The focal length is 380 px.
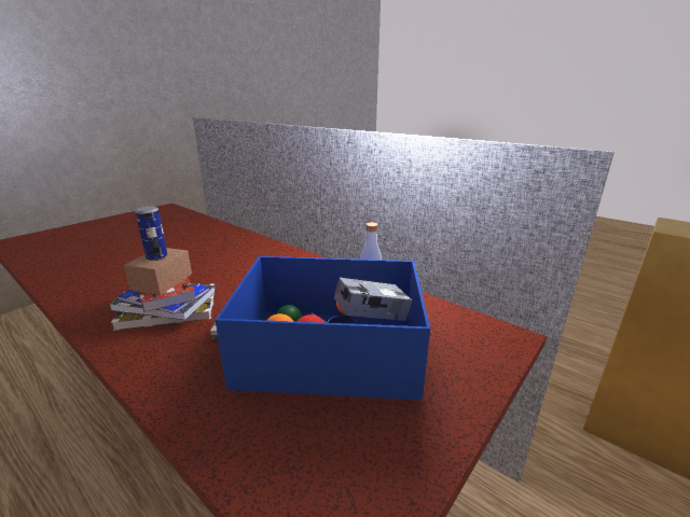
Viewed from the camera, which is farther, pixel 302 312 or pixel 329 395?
pixel 302 312

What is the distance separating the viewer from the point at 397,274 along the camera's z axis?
967 mm

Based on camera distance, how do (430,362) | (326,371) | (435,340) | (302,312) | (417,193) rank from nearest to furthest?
(326,371) < (430,362) < (435,340) < (302,312) < (417,193)

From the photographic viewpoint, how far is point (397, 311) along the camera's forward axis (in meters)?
0.787

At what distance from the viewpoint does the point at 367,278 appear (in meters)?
0.978

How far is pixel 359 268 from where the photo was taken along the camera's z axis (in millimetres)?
968

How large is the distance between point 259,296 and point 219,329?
0.859 feet

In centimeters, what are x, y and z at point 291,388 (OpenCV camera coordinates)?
(-10.8, 26.3, 76.1)

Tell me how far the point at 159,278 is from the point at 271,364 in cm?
41.8

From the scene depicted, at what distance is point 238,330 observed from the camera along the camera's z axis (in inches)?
28.00

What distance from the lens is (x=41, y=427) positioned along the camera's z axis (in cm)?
161.8

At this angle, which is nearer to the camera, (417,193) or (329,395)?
(329,395)

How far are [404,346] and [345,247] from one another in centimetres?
92.3

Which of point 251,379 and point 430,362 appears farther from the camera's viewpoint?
point 430,362

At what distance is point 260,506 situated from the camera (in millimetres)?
557

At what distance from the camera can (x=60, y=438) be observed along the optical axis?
1.563m

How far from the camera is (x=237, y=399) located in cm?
75.2

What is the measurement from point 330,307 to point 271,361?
311 millimetres

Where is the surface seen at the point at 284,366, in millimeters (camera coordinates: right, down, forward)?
(-120, 213, 740)

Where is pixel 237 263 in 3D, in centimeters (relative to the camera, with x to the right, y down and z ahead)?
(-38.3, 1.7, 134.3)

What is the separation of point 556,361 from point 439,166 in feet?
4.739

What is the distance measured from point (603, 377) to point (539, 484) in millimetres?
483

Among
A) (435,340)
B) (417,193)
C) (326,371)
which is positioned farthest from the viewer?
(417,193)
